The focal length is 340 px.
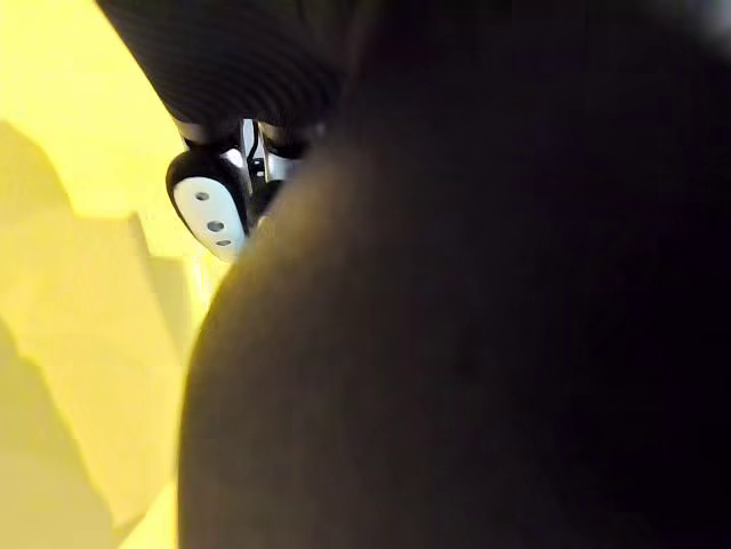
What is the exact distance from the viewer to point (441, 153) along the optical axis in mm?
61

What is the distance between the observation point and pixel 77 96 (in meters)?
0.127

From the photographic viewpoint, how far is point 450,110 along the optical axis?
0.060 m

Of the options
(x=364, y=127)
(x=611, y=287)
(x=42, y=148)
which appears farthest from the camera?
(x=42, y=148)

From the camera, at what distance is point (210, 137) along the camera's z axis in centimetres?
10.5

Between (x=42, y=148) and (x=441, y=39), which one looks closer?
(x=441, y=39)

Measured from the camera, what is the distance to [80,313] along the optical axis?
0.457 ft

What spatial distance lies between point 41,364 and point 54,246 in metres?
0.045

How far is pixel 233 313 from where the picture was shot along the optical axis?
0.089 meters

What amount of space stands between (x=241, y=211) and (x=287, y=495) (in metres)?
0.093

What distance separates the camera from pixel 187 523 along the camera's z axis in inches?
3.30

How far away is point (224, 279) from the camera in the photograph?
0.324 ft

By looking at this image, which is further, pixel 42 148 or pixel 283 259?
pixel 42 148

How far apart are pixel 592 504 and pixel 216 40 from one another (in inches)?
4.14

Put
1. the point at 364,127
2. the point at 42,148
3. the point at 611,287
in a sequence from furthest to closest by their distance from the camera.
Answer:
1. the point at 42,148
2. the point at 364,127
3. the point at 611,287

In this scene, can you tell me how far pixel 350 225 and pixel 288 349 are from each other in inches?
1.17

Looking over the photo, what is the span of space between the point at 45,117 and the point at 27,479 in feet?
0.432

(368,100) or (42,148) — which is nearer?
(368,100)

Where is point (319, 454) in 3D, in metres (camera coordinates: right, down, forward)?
(-0.009, 0.031, 0.065)

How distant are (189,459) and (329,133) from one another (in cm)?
8.9

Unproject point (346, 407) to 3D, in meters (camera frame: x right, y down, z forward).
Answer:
(-0.004, 0.022, 0.064)

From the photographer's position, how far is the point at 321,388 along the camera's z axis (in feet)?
0.222

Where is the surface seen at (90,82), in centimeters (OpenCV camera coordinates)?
(-10.4, -7.7, 12.8)
